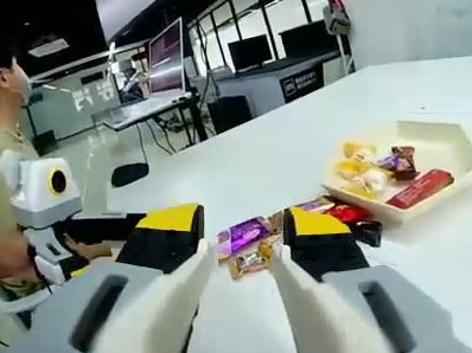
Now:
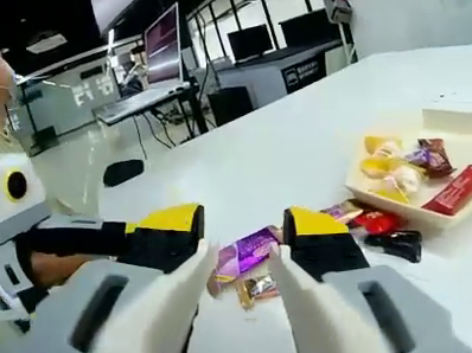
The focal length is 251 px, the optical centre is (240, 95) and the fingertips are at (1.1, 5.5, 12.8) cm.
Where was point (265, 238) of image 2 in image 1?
[253, 225]
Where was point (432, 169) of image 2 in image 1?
[398, 172]
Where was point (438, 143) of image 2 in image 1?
[408, 151]
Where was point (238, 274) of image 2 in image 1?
[230, 252]
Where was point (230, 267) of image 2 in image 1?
[223, 247]
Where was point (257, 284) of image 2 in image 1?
[245, 260]
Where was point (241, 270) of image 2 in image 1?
[232, 249]
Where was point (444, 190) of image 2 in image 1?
[405, 189]
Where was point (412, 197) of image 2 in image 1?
[377, 194]
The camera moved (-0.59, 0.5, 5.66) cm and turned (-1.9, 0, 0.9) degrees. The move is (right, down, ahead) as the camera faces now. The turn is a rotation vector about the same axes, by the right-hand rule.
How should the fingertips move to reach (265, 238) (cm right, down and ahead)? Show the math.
Match in image 1: (253, 225)
Lens distortion: too large to triangulate
Estimated depth ≈ 20.4 cm
Right of the camera ≈ 2.3 cm
Down from the camera ≈ 13.2 cm
Offset = (right, down, depth) − fingertips = (2.3, 13.2, 20.4) − (1.1, 5.5, 12.8) = (1.2, 7.7, 7.6) cm
Would closing now pinch that exact spot? no
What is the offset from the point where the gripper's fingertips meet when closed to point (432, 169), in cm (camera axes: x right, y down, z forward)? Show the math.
Match in image 1: (398, 172)
Lens distortion: too large to triangulate
Estimated depth ≈ 19.7 cm
Right of the camera ≈ 20.1 cm
Down from the camera ≈ 7.8 cm
Offset = (right, down, depth) − fingertips = (20.1, 7.8, 19.7) − (1.1, 5.5, 12.8) = (19.0, 2.3, 6.9) cm
Would closing now pinch that exact spot? no
